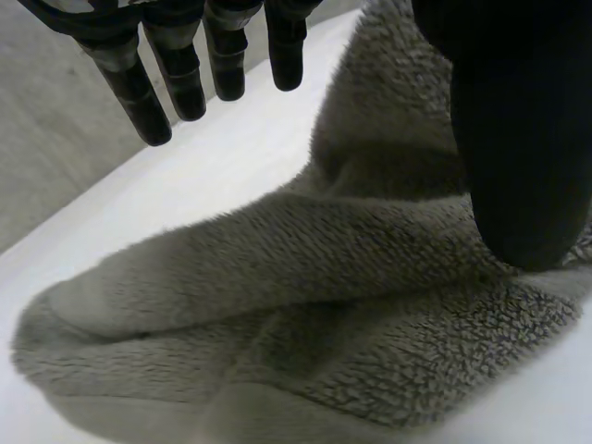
camera depth of pixel (52, 142) - 547 mm
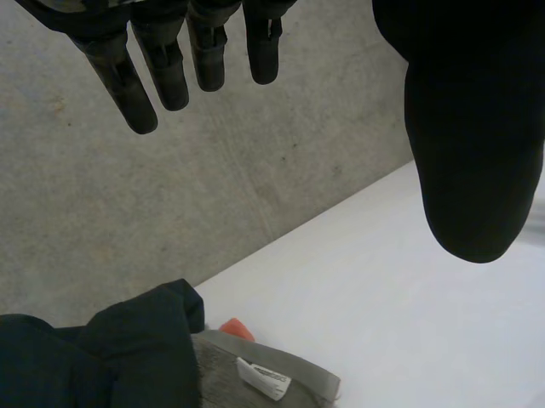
camera depth of pixel (208, 230) - 685 mm
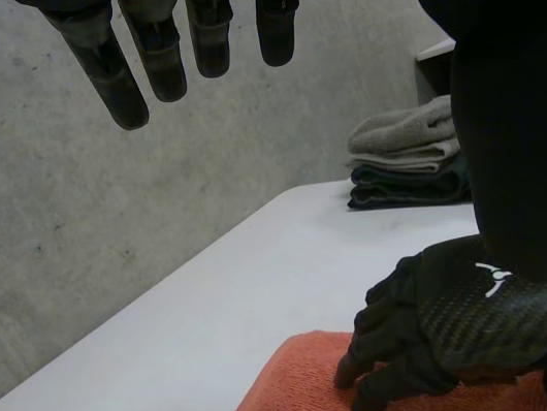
camera depth of the towel at (298, 400) - 280 mm
